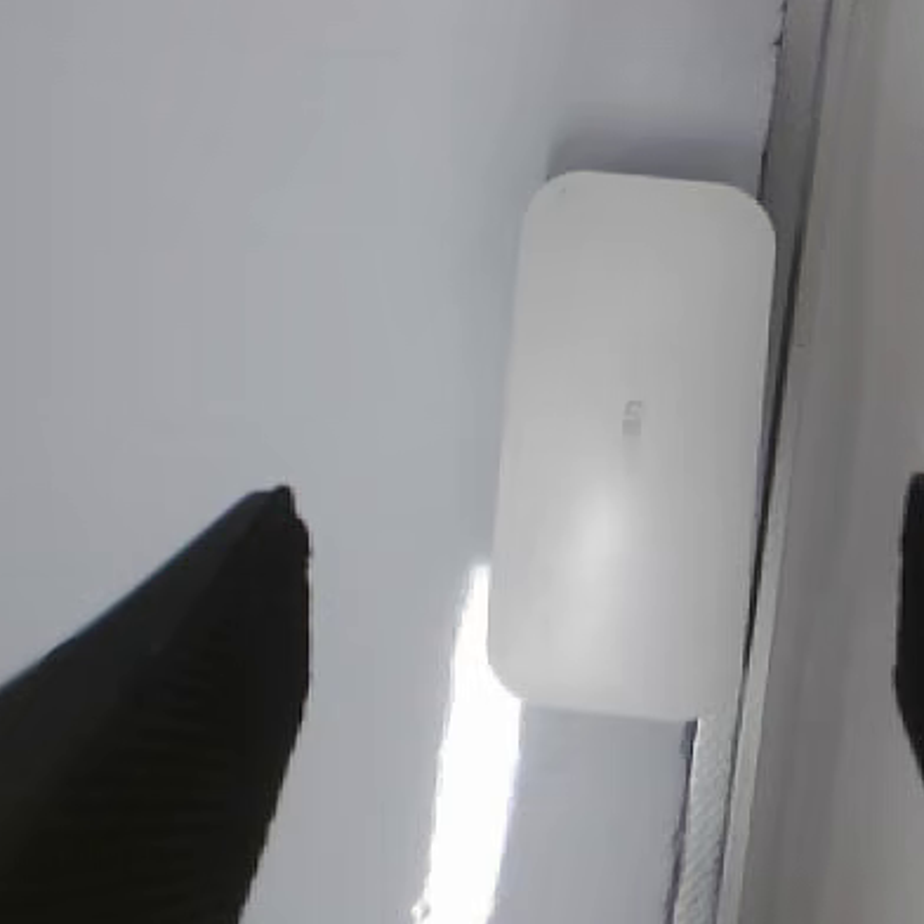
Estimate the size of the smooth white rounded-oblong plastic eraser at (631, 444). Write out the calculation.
Physical size ~ 13.4 cm
Edge pixels: (610, 711), (652, 180)
Size in the image = sqrt((652 - 610)**2 + (711 - 180)**2) = 533 px
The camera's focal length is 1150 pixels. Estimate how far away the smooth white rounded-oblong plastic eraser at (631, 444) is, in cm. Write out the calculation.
Depth = focal length * physical size / size in the image = 1150 * 13.4 / 533 = 28.9 cm
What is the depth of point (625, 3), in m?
0.308
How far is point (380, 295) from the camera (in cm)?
31.2
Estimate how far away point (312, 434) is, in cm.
31.3
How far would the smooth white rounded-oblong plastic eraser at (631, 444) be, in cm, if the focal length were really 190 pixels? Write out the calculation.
Depth = focal length * physical size / size in the image = 190 * 13.4 / 533 = 4.8 cm
